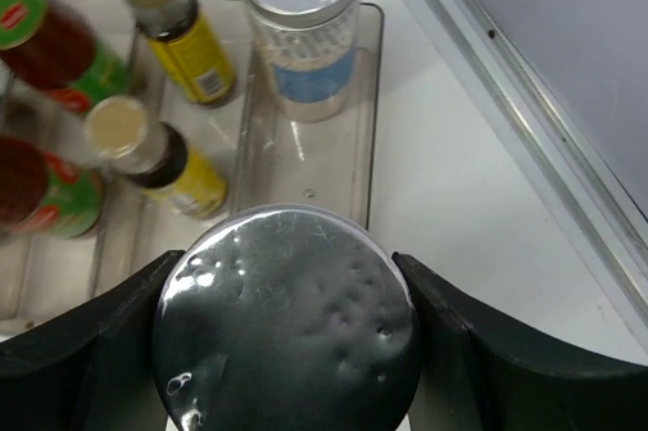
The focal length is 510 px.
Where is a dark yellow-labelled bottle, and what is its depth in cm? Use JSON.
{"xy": [184, 42], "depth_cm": 27.7}
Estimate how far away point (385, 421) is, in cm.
9.9
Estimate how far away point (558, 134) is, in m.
0.394
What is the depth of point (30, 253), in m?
0.361
